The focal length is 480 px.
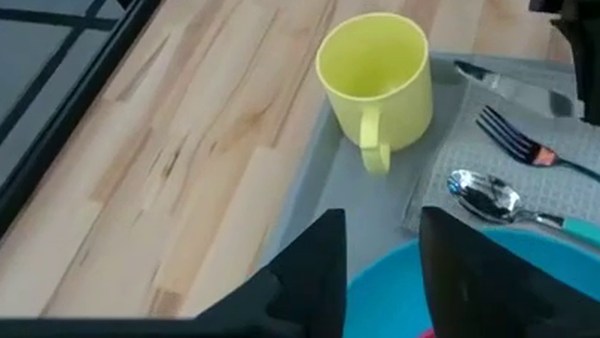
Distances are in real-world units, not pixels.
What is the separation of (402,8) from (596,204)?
0.926ft

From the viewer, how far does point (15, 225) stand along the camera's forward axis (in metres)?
0.513

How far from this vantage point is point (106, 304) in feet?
1.420

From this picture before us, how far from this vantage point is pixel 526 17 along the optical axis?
448mm

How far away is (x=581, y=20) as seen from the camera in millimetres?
307

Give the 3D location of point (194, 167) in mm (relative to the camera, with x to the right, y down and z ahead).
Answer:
(-101, -2, 481)

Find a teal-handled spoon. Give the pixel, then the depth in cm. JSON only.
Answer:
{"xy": [565, 225], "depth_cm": 32.3}

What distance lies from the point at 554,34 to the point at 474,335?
17.29 inches

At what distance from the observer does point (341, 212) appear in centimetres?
10.7

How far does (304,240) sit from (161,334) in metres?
0.052

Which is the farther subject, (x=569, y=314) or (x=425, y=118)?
(x=425, y=118)

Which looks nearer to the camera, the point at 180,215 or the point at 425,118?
the point at 425,118

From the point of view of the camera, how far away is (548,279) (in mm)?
69

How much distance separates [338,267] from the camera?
0.278 ft

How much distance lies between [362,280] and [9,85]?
233.6 cm

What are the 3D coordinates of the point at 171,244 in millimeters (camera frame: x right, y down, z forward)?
(-112, 67, 443)

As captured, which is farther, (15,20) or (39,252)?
(15,20)

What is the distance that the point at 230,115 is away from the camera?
502 millimetres

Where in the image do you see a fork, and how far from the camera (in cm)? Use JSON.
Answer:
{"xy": [563, 160], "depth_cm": 34.7}
